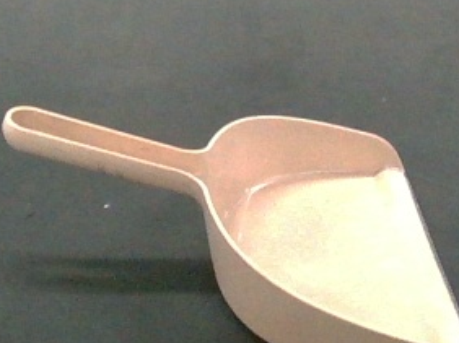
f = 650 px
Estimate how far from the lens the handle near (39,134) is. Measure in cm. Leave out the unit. 38.4
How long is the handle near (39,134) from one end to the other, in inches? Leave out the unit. 4.8
